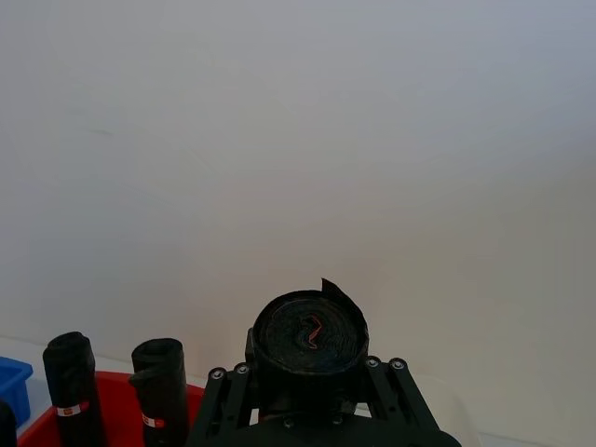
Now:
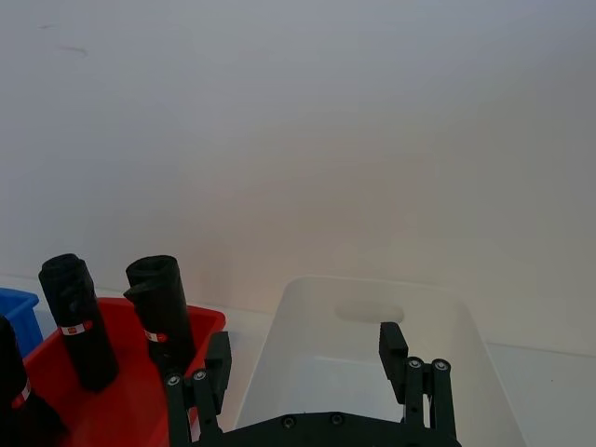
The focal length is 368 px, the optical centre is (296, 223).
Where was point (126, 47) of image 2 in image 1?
[149, 135]
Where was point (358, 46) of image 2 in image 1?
[363, 150]
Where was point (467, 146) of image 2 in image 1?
[462, 244]
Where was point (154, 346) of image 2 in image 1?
[150, 432]
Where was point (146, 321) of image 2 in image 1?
[146, 407]
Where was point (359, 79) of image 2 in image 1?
[364, 178]
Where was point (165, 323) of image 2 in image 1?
[164, 410]
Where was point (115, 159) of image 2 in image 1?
[126, 232]
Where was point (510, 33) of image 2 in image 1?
[500, 150]
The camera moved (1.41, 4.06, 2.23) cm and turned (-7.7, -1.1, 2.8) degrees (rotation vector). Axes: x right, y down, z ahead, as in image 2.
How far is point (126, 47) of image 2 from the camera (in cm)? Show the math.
Match in image 1: (149, 135)
Lens distortion: small
With the camera's turn undone = (149, 135) rotated by (7.7, 1.1, -2.8) degrees = (146, 89)
Shift in y = 89 − 47 = 42 px
Pixels from centre = 89 − 223 = -134 px
Depth = (focal length × move down − pixels from centre × move ahead) / shift = (368 × 4.06 − (-134) × 2.23) / 42 = (1494.08 − (-298.82)) / 42 = 1792.9 / 42 = 42.7 cm
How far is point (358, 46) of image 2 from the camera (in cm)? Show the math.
Match in image 1: (363, 150)
Lens distortion: small
With the camera's turn undone = (363, 150) rotated by (7.7, 1.1, -2.8) degrees = (368, 93)
Shift in y = 93 − 46 = 47 px
Pixels from centre = 93 − 223 = -130 px
Depth = (focal length × move down − pixels from centre × move ahead) / shift = (368 × 4.06 − (-130) × 2.23) / 47 = (1494.08 − (-289.9)) / 47 = 1783.98 / 47 = 38.0 cm
